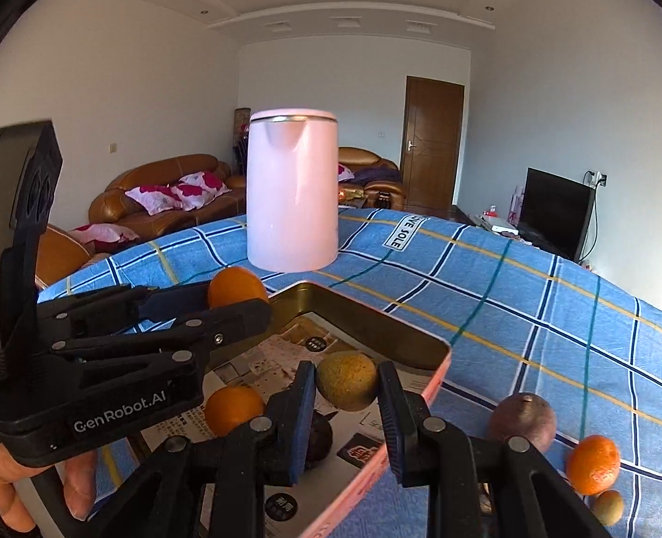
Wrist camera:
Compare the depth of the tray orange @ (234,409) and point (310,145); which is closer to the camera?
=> tray orange @ (234,409)
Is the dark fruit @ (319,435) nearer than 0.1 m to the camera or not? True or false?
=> false
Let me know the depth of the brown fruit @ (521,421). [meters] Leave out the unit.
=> 0.13
